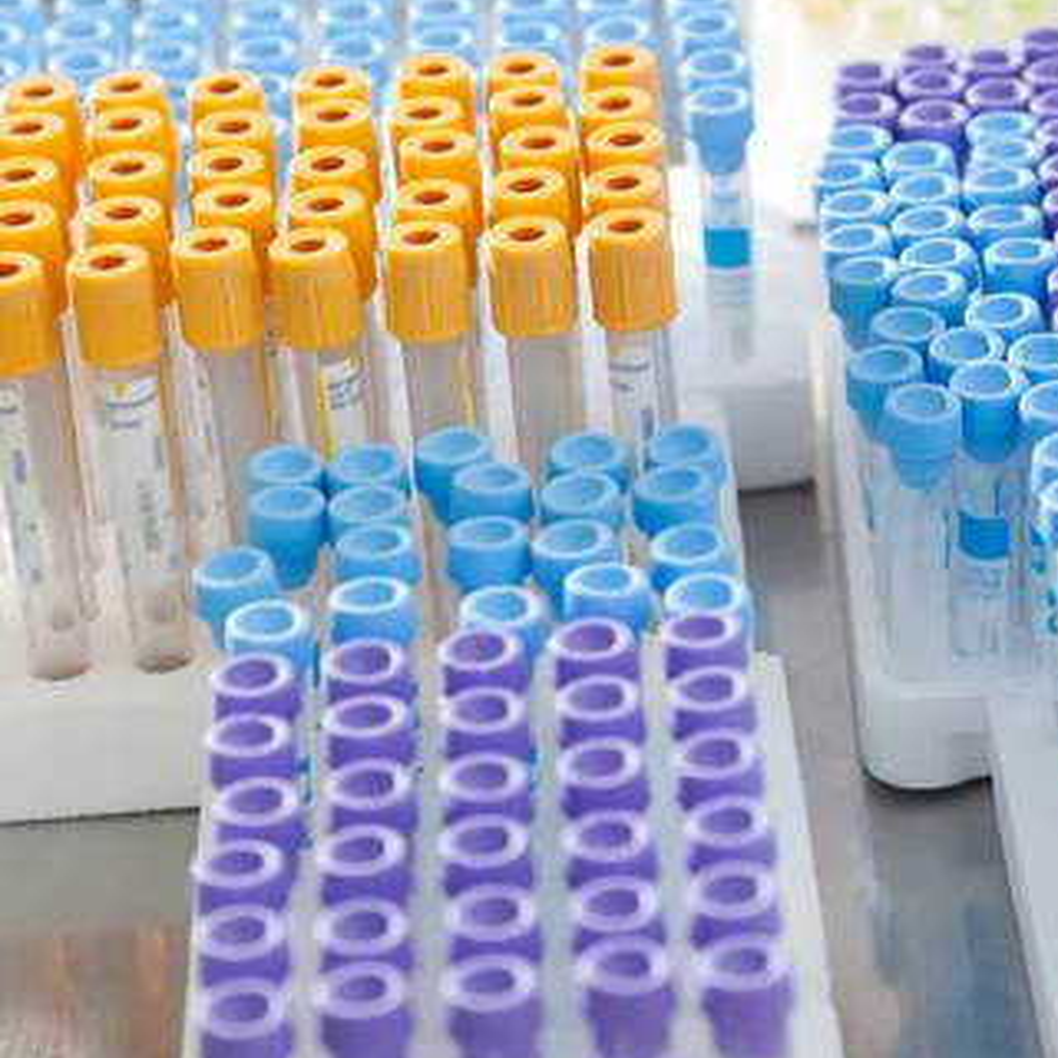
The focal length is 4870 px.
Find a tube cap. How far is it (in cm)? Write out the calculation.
Location: (216, 289)
Opposite edges: (209, 229), (226, 348)
Span in pixels = √((226 - 209)² + (348 - 229)²) = 120 px
Real span ≈ 2.2 cm
Distance from the camera = focal length · real span / span in pixels = 4870 · 2.2 / 120 = 89.3 cm
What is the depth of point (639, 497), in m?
0.87
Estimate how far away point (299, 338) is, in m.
0.90
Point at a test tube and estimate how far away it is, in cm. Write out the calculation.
Location: (133, 444)
Opposite edges: (107, 246), (166, 669)
Span in pixels = √((166 - 107)² + (669 - 246)²) = 427 px
Real span ≈ 7.8 cm
Distance from the camera = focal length · real span / span in pixels = 4870 · 7.8 / 427 = 89.0 cm
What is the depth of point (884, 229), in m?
0.94
